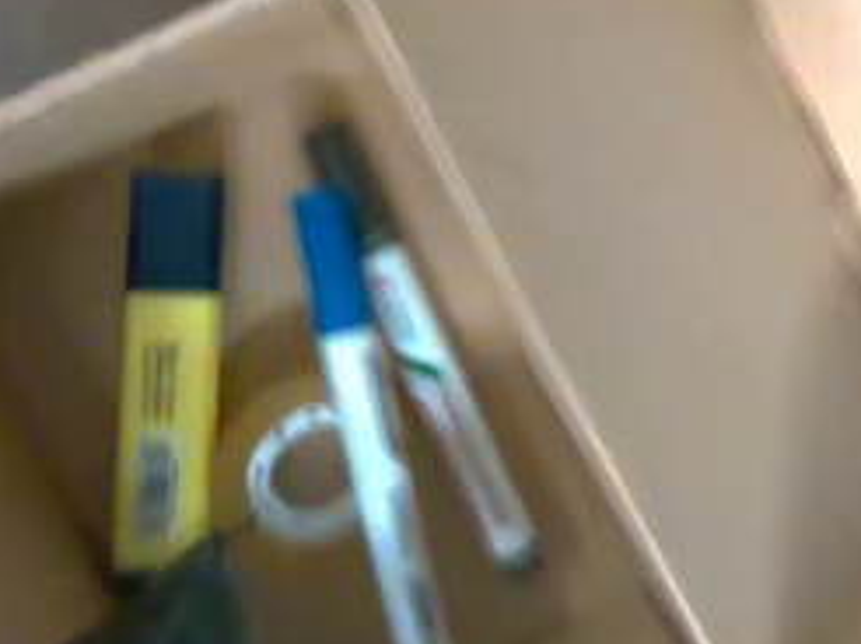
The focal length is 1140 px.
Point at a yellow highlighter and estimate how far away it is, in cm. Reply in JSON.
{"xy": [173, 264], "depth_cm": 30.4}
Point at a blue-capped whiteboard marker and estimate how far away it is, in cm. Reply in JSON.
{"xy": [351, 355], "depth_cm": 30.8}
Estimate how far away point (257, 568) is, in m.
0.317
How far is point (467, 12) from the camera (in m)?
0.244
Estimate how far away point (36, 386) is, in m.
0.310
